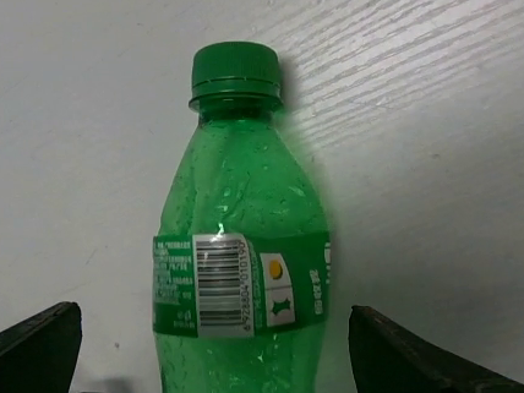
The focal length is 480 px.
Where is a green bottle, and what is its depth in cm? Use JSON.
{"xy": [243, 247], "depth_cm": 14.1}
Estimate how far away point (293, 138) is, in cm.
18.0
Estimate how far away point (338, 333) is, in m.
0.19
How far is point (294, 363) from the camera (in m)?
0.15
